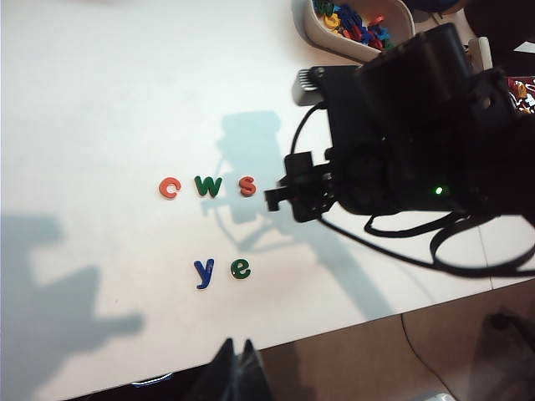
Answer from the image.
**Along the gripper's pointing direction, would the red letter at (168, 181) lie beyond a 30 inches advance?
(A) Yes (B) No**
B

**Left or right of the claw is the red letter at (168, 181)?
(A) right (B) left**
B

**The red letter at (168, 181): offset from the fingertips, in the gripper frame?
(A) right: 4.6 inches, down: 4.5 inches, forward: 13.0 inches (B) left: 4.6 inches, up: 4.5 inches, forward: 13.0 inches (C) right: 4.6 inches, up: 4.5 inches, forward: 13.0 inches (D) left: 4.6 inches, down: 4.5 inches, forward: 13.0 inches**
D

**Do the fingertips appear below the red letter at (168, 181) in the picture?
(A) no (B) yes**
B

